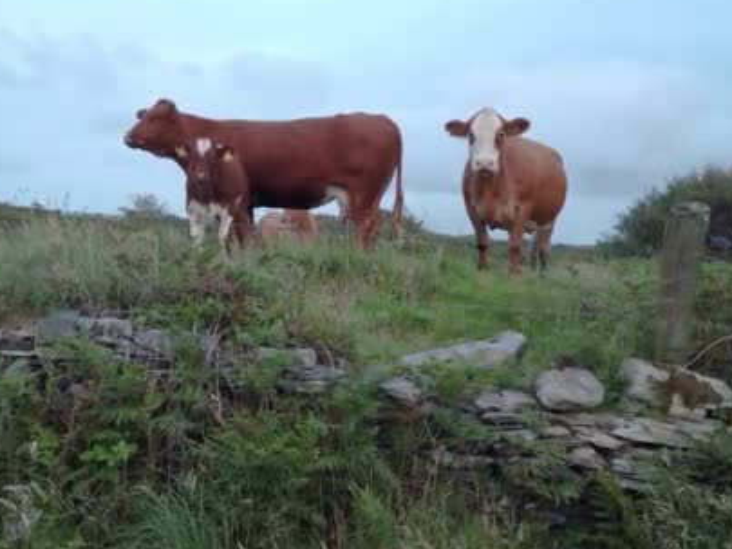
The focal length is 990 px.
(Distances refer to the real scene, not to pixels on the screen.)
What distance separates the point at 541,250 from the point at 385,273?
5.29 metres

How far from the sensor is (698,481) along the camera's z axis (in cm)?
532

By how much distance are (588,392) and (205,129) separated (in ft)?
25.1

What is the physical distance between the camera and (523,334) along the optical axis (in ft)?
23.2

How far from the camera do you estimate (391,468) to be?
5425 millimetres

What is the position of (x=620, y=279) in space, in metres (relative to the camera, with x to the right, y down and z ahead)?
(2.17, 0.04, 8.58)

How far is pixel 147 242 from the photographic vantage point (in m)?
7.65

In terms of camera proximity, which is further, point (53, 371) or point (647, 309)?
point (647, 309)

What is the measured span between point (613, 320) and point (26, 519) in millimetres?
4317

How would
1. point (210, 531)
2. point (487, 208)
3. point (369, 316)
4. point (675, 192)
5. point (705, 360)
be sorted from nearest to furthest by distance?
point (210, 531) → point (705, 360) → point (369, 316) → point (487, 208) → point (675, 192)

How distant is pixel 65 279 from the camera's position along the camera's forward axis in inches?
265

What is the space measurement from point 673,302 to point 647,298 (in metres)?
0.89

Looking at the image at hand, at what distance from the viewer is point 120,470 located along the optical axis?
5209 mm

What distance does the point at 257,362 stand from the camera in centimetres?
568

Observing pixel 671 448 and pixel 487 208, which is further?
pixel 487 208

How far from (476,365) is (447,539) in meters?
1.38

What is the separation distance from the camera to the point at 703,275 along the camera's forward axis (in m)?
7.00

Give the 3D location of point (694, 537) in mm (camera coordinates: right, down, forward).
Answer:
(1631, 1306, 4999)

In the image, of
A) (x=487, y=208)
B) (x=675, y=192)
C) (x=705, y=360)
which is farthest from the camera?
(x=675, y=192)

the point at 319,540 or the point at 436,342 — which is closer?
the point at 319,540

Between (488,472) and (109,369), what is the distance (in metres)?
2.17

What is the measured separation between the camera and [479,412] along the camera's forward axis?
566 cm

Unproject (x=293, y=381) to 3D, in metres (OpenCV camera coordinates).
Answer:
(-0.41, 0.62, 5.67)
